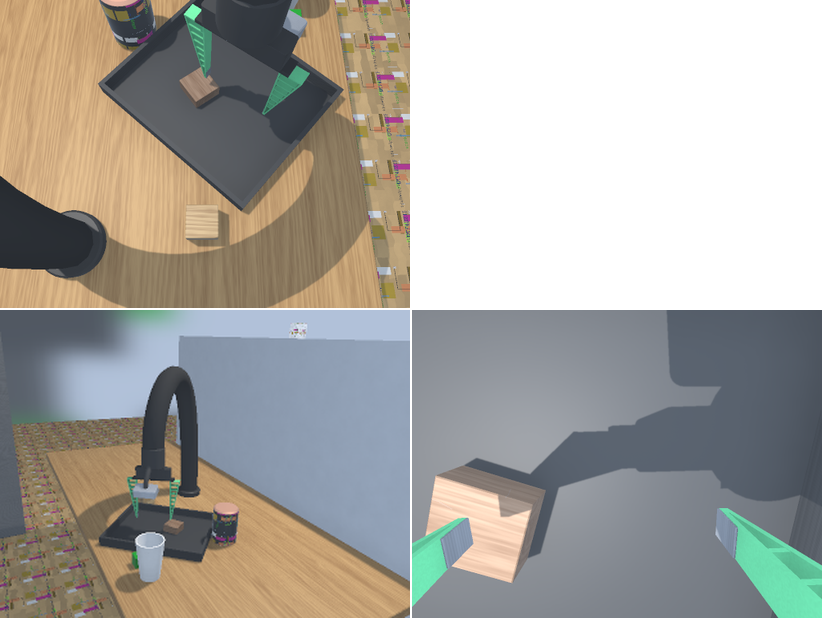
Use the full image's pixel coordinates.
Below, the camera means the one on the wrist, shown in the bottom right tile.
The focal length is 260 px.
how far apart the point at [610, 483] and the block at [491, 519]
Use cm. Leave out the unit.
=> 6.1
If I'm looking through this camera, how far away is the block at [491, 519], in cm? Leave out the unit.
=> 12.2
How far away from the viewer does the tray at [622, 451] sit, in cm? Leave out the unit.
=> 13.8
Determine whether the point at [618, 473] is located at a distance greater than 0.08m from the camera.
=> yes
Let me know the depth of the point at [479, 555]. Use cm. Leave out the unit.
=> 12.6
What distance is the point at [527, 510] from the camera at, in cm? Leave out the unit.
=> 12.1
